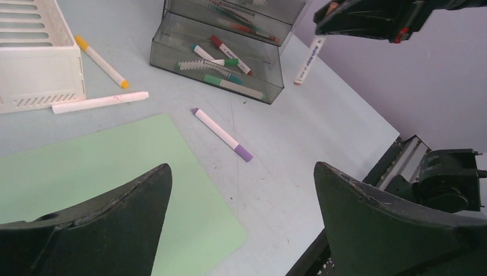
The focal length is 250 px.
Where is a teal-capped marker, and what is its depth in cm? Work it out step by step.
Location: (212, 80)
Opposite edges: (204, 77), (267, 98)
Apparent size = sqrt((267 - 204)^2 + (98 - 77)^2) = 66 px
Real size: about 12.7 cm
Depth = focal length * real size / apparent size = 250 * 12.7 / 66 = 48.1 cm
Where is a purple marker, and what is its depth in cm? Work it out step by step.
Location: (200, 114)
Opposite edges: (193, 108), (250, 160)
Apparent size = sqrt((250 - 193)^2 + (160 - 108)^2) = 77 px
Real size: about 12.6 cm
Depth = focal length * real size / apparent size = 250 * 12.6 / 77 = 40.9 cm
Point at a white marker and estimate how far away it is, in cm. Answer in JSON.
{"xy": [113, 100], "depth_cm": 34.9}
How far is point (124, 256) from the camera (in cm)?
9.1
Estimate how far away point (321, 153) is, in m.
0.47
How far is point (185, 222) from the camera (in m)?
0.30
